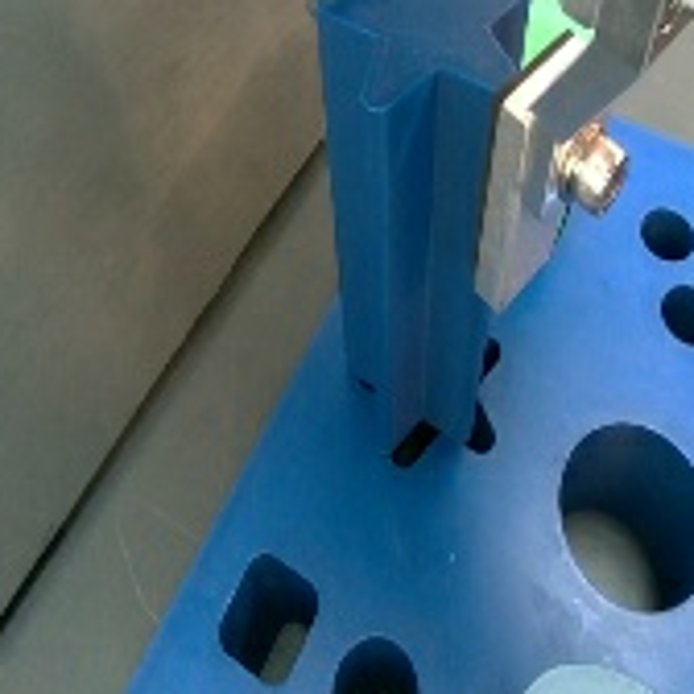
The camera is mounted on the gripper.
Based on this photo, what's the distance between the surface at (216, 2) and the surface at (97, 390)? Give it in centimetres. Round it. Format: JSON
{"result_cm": 14}
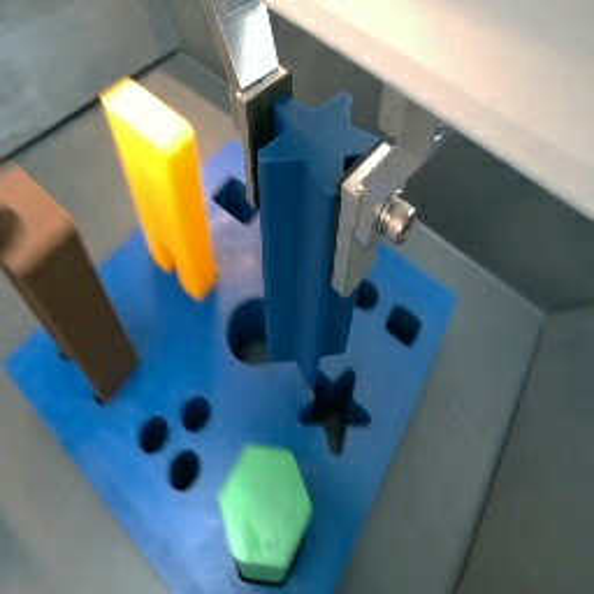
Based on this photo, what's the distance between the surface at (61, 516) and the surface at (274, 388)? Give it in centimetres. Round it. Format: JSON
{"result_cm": 16}
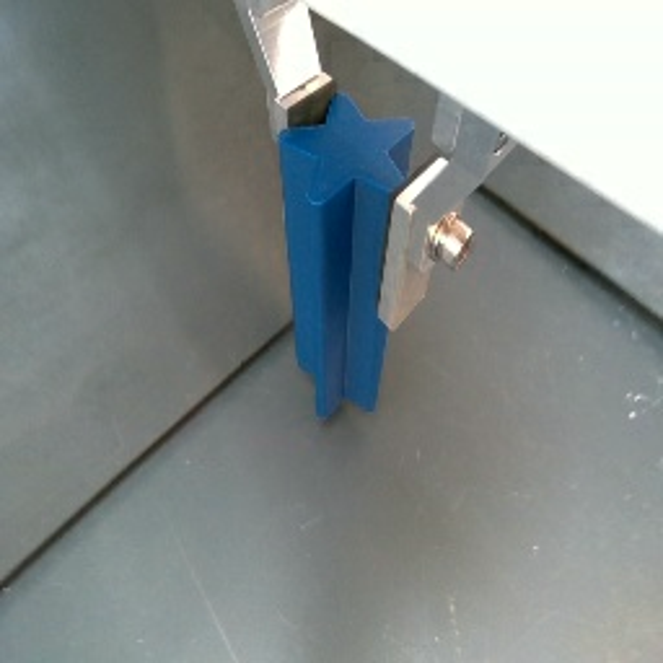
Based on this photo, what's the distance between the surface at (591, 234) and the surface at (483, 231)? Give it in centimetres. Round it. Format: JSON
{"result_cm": 6}
